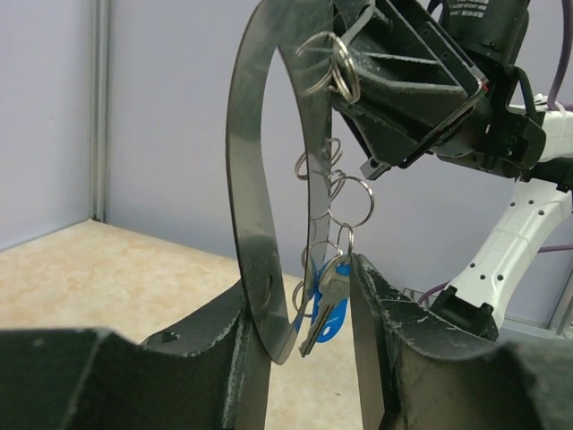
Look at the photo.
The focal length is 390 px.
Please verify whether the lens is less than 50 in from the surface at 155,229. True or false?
True
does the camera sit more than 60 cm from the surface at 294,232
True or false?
True
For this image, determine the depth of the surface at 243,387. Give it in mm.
Approx. 75 mm
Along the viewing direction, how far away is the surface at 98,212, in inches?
Approx. 37.0 in
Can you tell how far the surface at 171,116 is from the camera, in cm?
Approx. 83.0 cm
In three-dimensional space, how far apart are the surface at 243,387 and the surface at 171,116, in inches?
Approx. 32.5 in
